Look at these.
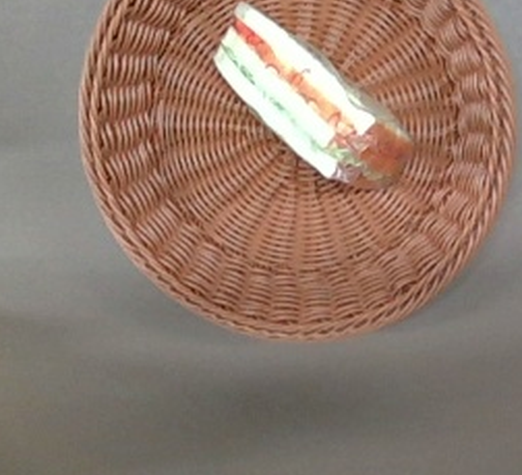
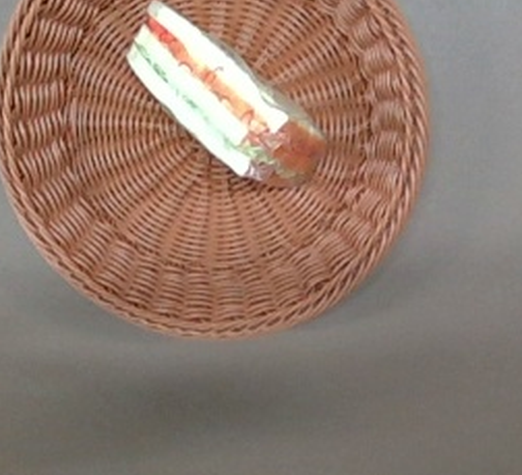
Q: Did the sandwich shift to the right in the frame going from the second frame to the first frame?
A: Yes
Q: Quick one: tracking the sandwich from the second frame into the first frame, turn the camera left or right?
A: Right
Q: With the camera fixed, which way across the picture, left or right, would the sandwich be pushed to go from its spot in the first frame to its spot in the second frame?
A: Left
